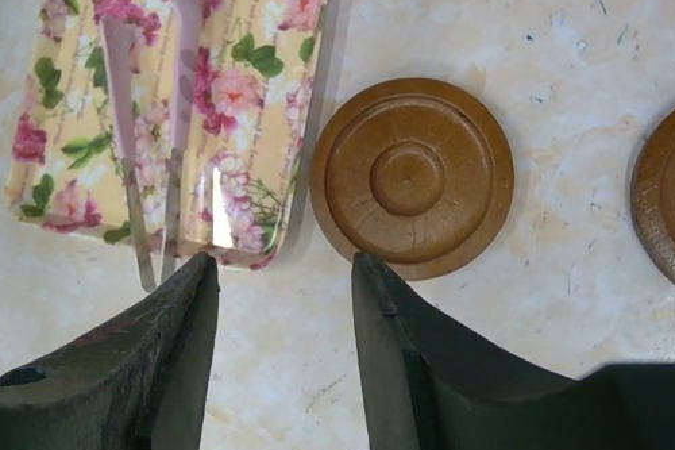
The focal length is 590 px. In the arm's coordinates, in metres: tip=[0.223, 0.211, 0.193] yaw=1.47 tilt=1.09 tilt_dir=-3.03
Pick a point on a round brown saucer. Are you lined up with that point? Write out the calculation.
Round brown saucer: at (411, 175)
Going straight down, the gripper lands at: (414, 278)
Error right in the image: about 0.001 m
Error up in the image: about 0.055 m
Image right, in the arm's axes = (cos(yaw), sin(yaw)) = (cos(1.47), sin(1.47)) = (0.101, 0.995)
Image up, in the arm's axes = (-sin(yaw), cos(yaw)) = (-0.995, 0.101)
Move = error right * image right + error up * image up = 0.001 * (0.101, 0.995) + 0.055 * (-0.995, 0.101) = (-0.055, 0.007) m
New position = tip + move = (0.223, 0.211) + (-0.055, 0.007) = (0.168, 0.218) m
Length of the move = sqrt((-0.055)^2 + 0.007^2) = 0.055 m
Lined up (within 0.02 m)? 0.055 >= 0.02, so no
